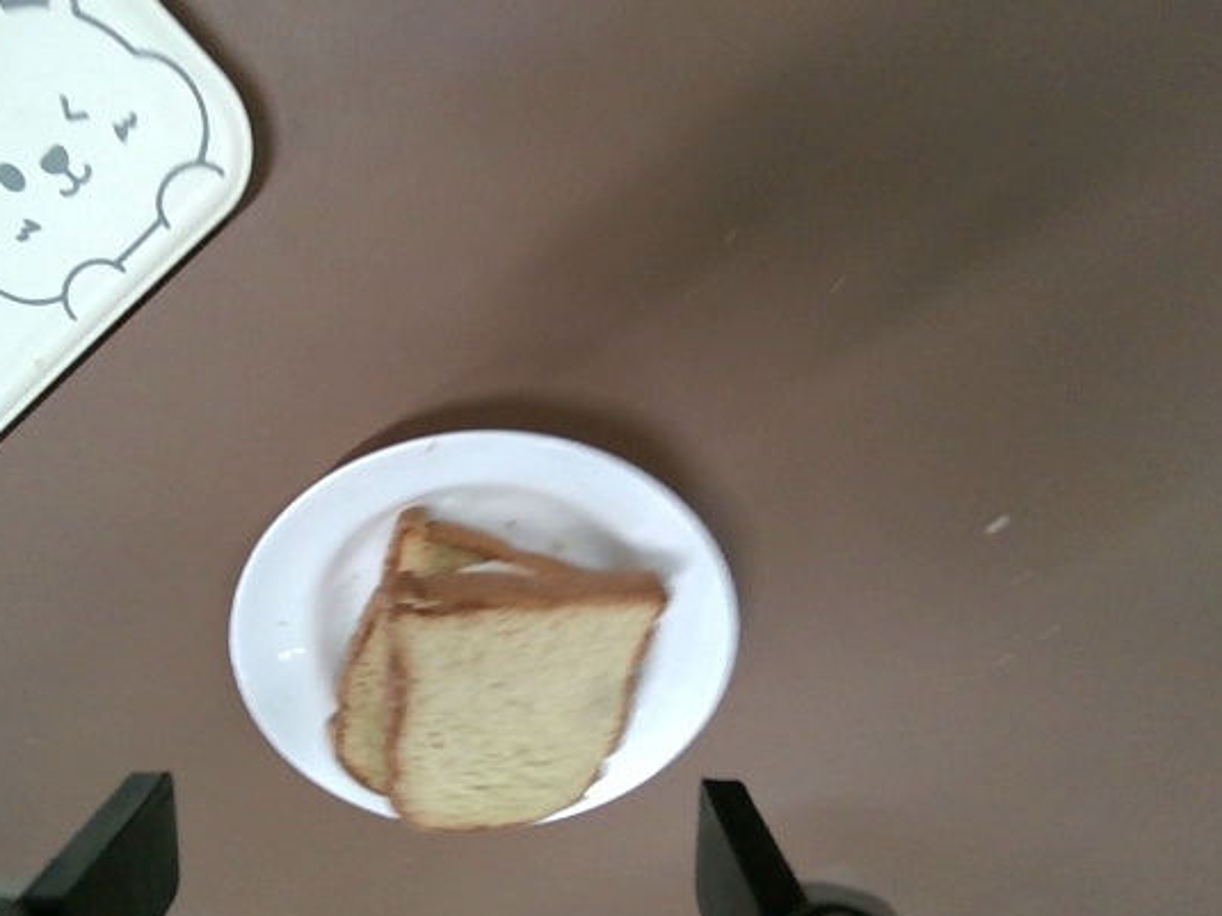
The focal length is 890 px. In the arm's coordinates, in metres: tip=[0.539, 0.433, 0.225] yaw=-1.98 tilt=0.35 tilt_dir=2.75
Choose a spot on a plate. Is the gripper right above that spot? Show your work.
Plate: pixel (307, 611)
Spot straight below the gripper: (465, 374)
Offset right in the picture ~ -0.075 m
Offset up in the picture ~ -0.106 m
Picture right, in the arm's axes = (cos(yaw), sin(yaw)) = (cos(-1.98), sin(-1.98)) = (-0.398, -0.917)
Picture up, in the arm's axes = (-sin(yaw), cos(yaw)) = (0.917, -0.398)
Move = offset right * picture right + offset up * picture up = -0.075 * (-0.398, -0.917) + (-0.106) * (0.917, -0.398) = (-0.067, 0.111) m
New position = tip + move = (0.539, 0.433) + (-0.067, 0.111) = (0.472, 0.544) m
Length of the move = sqrt((-0.067)**2 + 0.111**2) = 0.130 m
Lined up (within 0.02 m)? 0.130 >= 0.02, so no
